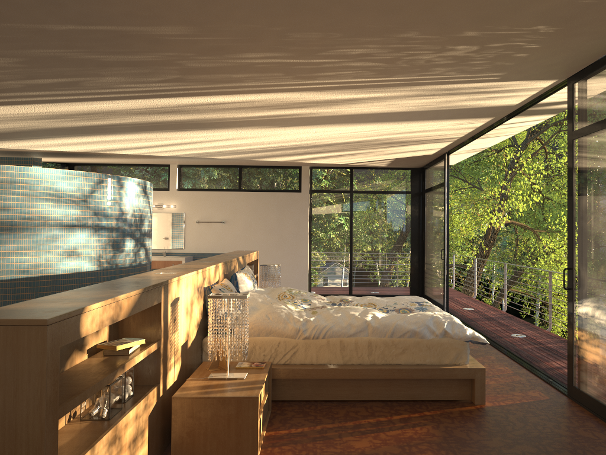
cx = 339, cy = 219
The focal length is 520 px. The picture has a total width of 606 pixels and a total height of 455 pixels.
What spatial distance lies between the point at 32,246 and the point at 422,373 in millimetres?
3085

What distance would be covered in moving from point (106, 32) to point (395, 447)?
8.59 ft

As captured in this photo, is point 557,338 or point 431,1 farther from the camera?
point 557,338

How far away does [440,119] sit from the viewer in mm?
5093

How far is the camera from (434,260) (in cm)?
886

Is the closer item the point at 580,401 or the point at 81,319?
the point at 81,319

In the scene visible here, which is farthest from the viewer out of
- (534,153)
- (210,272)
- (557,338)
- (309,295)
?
(534,153)

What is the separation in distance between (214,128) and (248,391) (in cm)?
203

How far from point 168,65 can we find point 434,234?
6924 mm

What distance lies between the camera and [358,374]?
151 inches

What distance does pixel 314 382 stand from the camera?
389 centimetres

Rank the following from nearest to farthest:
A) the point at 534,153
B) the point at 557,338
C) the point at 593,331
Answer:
the point at 593,331 → the point at 557,338 → the point at 534,153

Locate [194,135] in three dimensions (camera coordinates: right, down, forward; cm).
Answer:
(-116, -67, 418)

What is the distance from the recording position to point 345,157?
274 inches

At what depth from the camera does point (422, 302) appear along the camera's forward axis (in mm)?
4913

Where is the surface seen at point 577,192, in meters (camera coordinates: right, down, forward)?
(1.79, -0.20, 3.94)

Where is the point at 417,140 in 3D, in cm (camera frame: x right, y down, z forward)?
(94, -96, 634)

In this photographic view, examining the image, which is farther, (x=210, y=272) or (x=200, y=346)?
(x=210, y=272)

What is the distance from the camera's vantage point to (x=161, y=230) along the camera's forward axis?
31.8ft

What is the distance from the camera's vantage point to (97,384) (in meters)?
2.07

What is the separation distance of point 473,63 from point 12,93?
2.58 meters

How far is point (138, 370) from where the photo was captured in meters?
2.89

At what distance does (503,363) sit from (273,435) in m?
2.71
